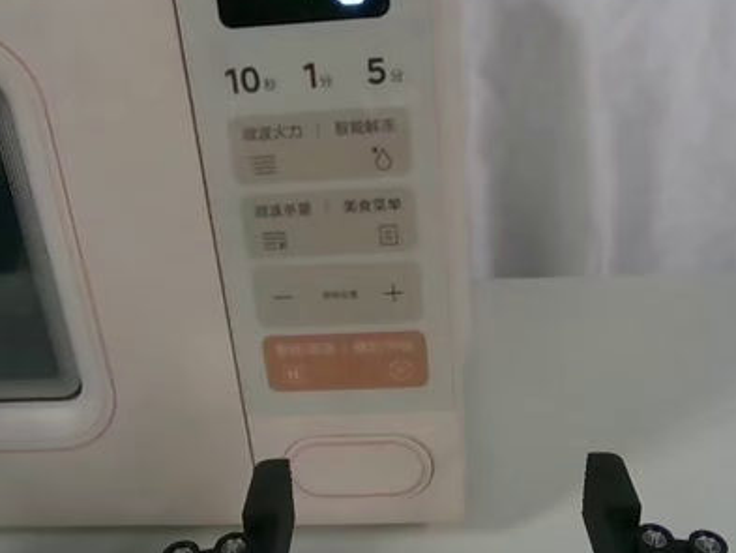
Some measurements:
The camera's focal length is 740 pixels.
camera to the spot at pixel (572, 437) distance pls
35.9 cm

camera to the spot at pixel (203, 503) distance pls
30.5 cm

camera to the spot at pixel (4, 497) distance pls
31.5 cm

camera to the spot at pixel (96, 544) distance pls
32.3 cm

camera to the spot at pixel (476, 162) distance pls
59.4 cm

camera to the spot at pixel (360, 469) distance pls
29.0 cm

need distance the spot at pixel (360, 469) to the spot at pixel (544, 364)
16.8 cm

